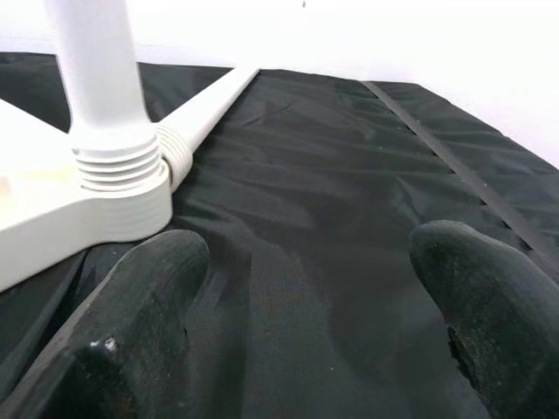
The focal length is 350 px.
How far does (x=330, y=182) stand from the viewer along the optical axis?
0.292m

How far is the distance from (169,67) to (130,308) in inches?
20.99

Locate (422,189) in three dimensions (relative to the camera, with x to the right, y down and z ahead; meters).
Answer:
(0.118, -0.013, 0.294)

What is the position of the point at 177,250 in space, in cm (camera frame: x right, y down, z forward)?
(-2.5, 1.1, 8.2)

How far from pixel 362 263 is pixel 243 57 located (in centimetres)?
46.5

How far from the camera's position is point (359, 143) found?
0.363 meters

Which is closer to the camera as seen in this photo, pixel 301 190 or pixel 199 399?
pixel 199 399

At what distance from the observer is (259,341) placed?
6.55 inches

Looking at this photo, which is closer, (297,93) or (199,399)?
(199,399)

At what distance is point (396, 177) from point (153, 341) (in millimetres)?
276

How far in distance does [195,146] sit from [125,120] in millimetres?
104

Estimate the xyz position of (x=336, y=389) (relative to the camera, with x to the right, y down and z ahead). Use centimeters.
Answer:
(2.3, 7.9, 14.9)

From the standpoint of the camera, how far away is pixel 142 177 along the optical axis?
19.2cm

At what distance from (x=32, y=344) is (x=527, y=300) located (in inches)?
6.95

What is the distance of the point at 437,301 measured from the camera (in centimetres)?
9.0

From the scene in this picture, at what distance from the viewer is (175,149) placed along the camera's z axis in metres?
0.234

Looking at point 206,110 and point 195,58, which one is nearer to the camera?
point 206,110

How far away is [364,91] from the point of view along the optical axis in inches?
20.85

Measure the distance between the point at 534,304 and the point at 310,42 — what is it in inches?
22.77

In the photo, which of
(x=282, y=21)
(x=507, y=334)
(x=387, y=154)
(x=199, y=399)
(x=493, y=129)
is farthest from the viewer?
(x=282, y=21)

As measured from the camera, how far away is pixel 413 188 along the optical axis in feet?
0.970

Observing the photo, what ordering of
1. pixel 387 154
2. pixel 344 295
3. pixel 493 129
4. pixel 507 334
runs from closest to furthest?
1. pixel 507 334
2. pixel 344 295
3. pixel 387 154
4. pixel 493 129

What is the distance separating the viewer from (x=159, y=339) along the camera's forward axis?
0.068m
